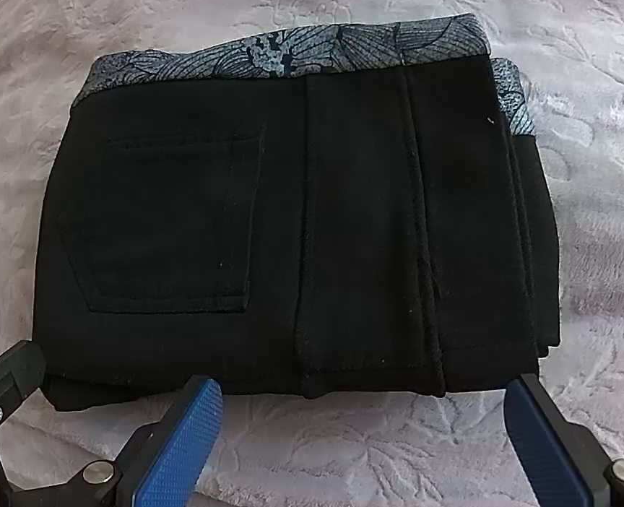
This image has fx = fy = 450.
The spot at (487, 426) — depth, in inches?
About 8.4 inches
The spot at (305, 35) — depth, in inches?
About 9.3 inches
The spot at (588, 152) — depth, in inches?
About 9.3 inches
The spot at (587, 201) — depth, in inches?
About 8.9 inches
The spot at (568, 358) — depth, in inches?
About 8.5 inches
The spot at (603, 261) — depth, in inches?
About 8.6 inches
How far away does the spot at (318, 276) sit from the point where this was shot, in inches?
About 8.0 inches
